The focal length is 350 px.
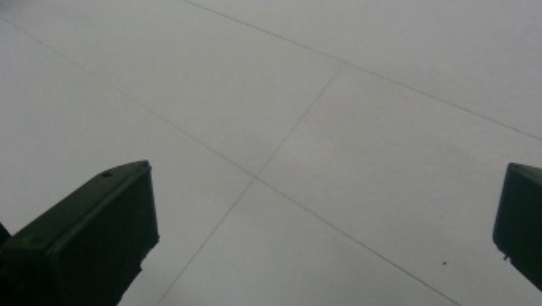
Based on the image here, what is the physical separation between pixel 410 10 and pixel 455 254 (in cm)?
15.9

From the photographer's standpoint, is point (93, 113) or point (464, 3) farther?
point (93, 113)

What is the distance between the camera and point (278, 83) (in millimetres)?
224

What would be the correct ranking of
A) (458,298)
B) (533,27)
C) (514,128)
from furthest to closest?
1. (533,27)
2. (514,128)
3. (458,298)

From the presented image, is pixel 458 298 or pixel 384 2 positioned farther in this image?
pixel 384 2

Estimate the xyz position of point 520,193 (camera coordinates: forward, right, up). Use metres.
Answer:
(0.078, 0.059, -0.010)

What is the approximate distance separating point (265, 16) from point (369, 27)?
77 mm

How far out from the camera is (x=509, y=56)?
0.627 feet

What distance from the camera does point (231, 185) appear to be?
0.198 metres

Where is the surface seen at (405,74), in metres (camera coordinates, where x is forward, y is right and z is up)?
(0.203, 0.081, 0.047)

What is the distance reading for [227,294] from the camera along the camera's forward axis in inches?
6.71

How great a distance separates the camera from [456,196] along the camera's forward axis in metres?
0.164

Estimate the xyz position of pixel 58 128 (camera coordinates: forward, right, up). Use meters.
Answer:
(0.253, -0.150, 0.017)

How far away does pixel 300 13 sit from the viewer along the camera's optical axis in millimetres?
248

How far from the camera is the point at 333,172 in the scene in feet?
0.609

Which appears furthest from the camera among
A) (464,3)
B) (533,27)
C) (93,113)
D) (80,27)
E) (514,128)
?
(80,27)

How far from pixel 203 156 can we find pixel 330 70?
9.6 cm

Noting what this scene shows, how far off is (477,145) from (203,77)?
6.88 inches

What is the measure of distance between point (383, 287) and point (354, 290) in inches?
0.51

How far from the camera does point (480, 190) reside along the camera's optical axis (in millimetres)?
162

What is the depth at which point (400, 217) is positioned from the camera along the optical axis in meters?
0.166

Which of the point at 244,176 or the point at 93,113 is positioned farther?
the point at 93,113

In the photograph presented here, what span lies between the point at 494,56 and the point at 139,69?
23.7cm
